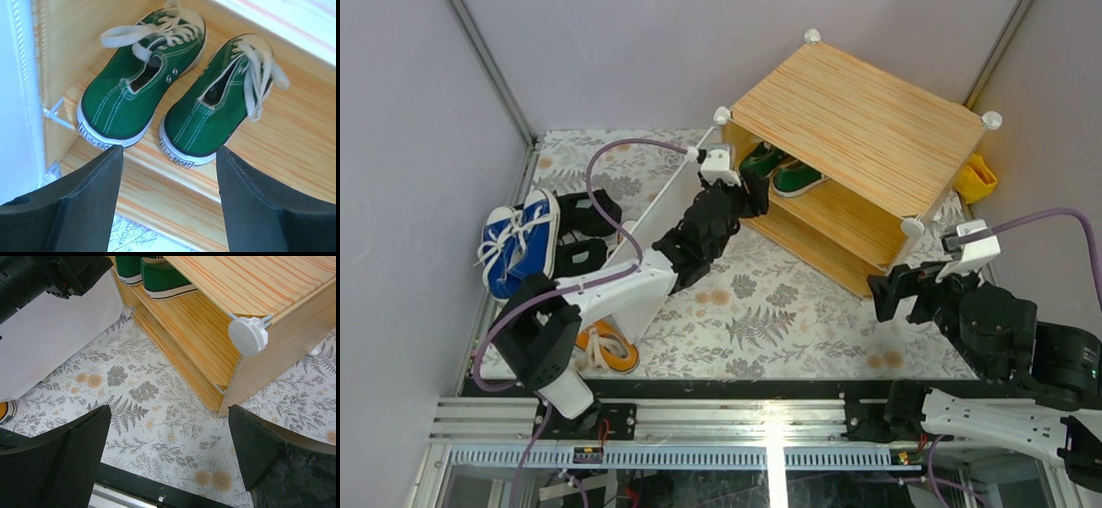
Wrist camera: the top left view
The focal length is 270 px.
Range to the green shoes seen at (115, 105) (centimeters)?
I'd say 19.5 cm.
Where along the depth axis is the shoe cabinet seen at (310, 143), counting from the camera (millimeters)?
The shoe cabinet seen at (310, 143) sits about 340 mm away.
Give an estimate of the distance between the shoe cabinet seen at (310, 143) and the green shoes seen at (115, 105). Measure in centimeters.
27.0 cm
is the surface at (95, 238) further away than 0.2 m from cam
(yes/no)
No.
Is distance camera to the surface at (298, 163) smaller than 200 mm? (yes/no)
No.
